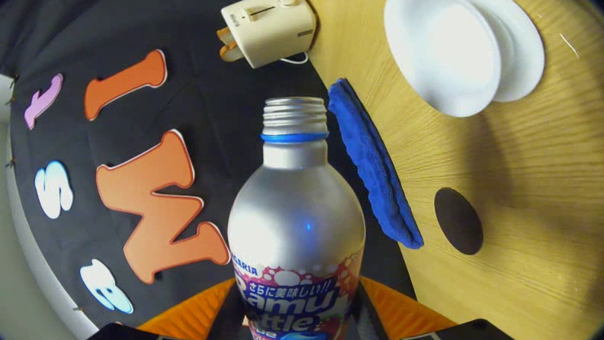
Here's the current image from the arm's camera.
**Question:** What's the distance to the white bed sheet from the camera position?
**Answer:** There isn't a white bed sheet in this view.

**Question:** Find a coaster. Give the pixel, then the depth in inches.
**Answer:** (458, 220), 9.1 inches

